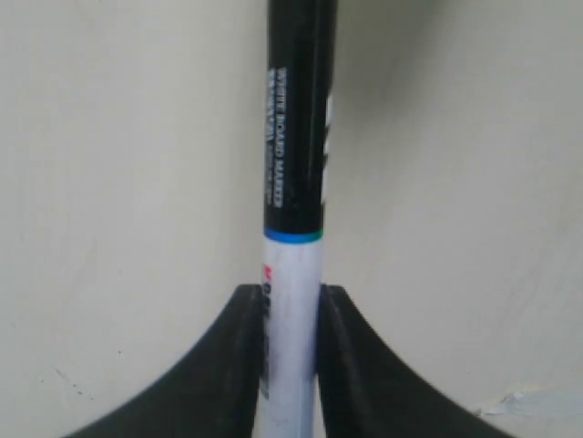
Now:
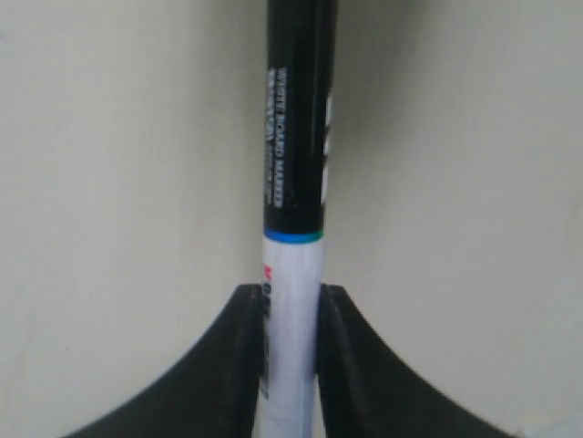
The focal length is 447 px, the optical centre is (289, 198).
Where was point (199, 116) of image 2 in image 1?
[250, 69]
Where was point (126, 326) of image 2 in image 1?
[168, 251]
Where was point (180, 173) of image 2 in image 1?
[229, 119]
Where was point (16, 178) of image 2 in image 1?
[94, 110]
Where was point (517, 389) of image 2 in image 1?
[509, 351]
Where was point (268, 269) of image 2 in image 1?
moved
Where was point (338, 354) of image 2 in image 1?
on the gripper
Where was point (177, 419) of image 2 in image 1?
on the gripper
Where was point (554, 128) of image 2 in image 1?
[559, 106]
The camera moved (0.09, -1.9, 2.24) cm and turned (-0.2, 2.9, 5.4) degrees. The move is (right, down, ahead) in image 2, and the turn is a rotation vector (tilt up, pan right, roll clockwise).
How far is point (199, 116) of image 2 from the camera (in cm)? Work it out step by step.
In image 1: (250, 69)
Lens distortion: small
With the camera's turn undone = (250, 69) rotated by (0.2, -2.9, -5.4) degrees = (215, 72)
Disparity in y = 72 − 116 = -44 px
Pixels from centre = 72 − 198 = -126 px
Depth = (focal length × move down − pixels from centre × move ahead) / disparity = (447 × (-1.9) − (-126) × 2.24) / (-44) = (-849.3 − (-282.24)) / (-44) = -567.06 / (-44) = 12.9 cm
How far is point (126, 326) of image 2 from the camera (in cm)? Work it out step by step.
In image 1: (168, 251)
Lens distortion: small
With the camera's turn undone = (168, 251) rotated by (0.2, -2.9, -5.4) degrees = (149, 263)
Disparity in y = 263 − 326 = -63 px
Pixels from centre = 263 − 198 = 65 px
Depth = (focal length × move down − pixels from centre × move ahead) / disparity = (447 × (-1.9) − 65 × 2.24) / (-63) = (-849.3 − 145.6) / (-63) = -994.9 / (-63) = 15.8 cm
